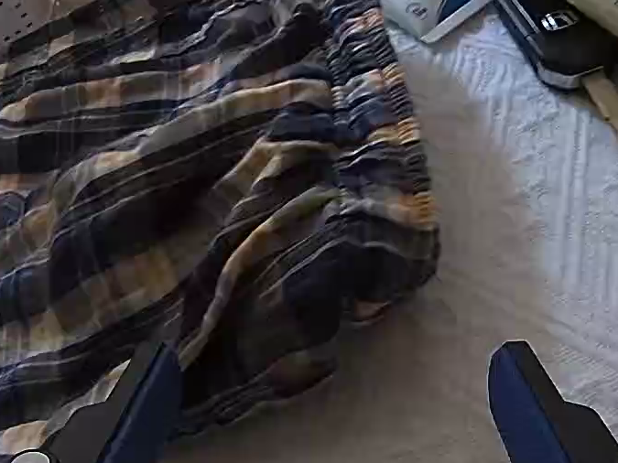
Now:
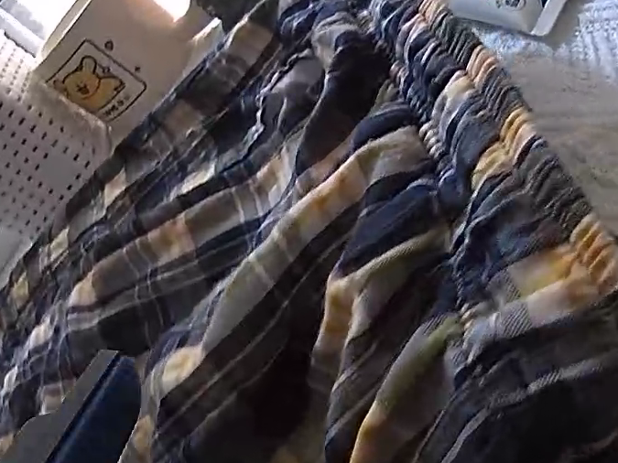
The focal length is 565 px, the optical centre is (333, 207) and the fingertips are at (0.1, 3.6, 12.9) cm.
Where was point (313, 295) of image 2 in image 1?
[227, 151]
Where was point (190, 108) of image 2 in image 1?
[147, 2]
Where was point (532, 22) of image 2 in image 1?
[425, 31]
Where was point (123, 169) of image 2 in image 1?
[72, 31]
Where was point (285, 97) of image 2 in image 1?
[232, 24]
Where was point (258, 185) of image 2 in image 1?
[185, 77]
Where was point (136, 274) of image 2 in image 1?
[64, 110]
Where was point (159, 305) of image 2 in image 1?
[75, 138]
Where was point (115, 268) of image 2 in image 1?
[50, 100]
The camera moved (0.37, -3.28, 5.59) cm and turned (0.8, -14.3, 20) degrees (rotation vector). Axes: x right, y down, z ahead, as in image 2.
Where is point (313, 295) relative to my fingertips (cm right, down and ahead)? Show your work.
Same point in image 1: (227, 151)
Lens distortion: small
With the camera's turn undone = (227, 151) rotated by (-0.8, 14.3, -20) degrees = (355, 174)
Parallax in y = 174 − 295 = -121 px
Pixels from centre = 174 − 207 = -33 px
Depth = (focal length × move down − pixels from centre × move ahead) / parallax = (565 × (-3.28) − (-33) × 5.59) / (-121) = (-1853.2 − (-184.47)) / (-121) = -1668.73 / (-121) = 13.8 cm
Right of the camera = (x − centre x) × depth / focal length = (313 − 333) × 13.8 / 565 = -0.5 cm
Down from the camera = (y − centre y) × depth / focal length = (295 − 207) × 13.8 / 565 = 2.1 cm
Offset = (right, down, depth) − fingertips = (-0.5, 2.1, 13.8) − (0.1, 3.6, 12.9) = (-0.6, -1.5, 0.9) cm
Between the fingers? maybe
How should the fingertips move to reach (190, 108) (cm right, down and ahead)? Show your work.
Same point in image 1: (147, 2)
Lens distortion: too large to triangulate
Estimated depth ≈ 22.4 cm
Right of the camera ≈ -5.9 cm
Down from the camera ≈ -4.1 cm
Offset = (right, down, depth) − fingertips = (-5.9, -4.1, 22.4) − (0.1, 3.6, 12.9) = (-6.0, -7.7, 9.5) cm
Between the fingers? no
